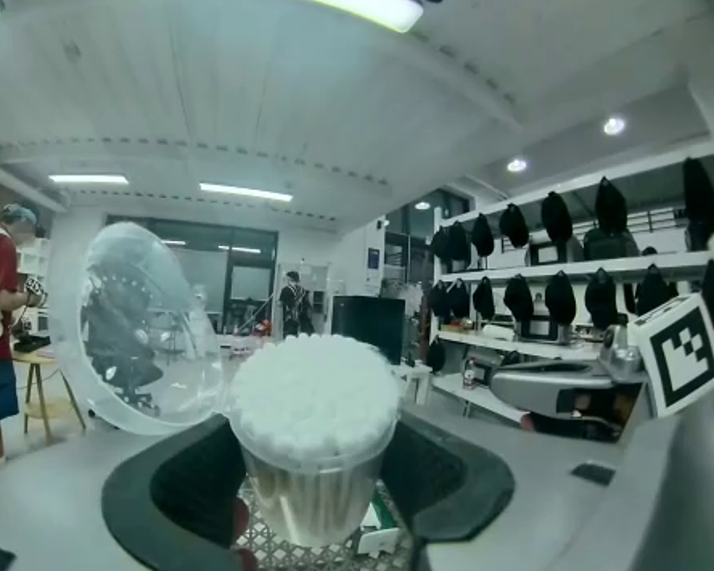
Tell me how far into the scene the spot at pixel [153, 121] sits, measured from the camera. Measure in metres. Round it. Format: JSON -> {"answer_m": 1.66}
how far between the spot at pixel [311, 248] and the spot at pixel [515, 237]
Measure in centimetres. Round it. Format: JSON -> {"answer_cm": 406}
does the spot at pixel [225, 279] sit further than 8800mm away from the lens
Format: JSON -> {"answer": false}
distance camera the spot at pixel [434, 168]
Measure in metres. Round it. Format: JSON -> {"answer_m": 2.86}
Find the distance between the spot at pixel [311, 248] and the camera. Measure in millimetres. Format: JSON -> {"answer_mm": 4938}
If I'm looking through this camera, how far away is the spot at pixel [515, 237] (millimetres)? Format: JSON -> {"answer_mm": 1380}
